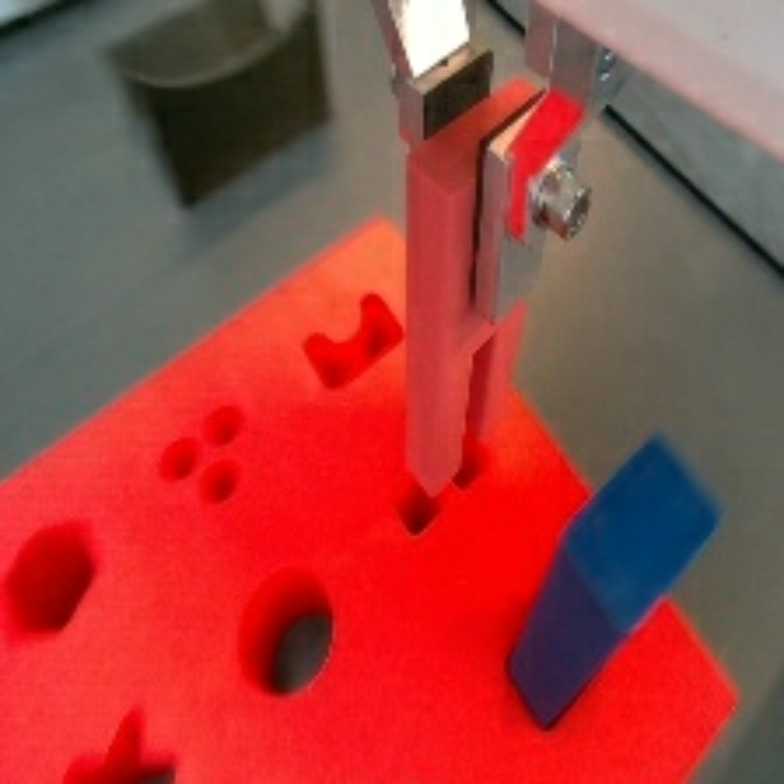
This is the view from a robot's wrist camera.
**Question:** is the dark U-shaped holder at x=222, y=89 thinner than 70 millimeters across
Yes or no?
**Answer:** No.

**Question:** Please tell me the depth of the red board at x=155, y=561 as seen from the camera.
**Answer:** 214 millimeters.

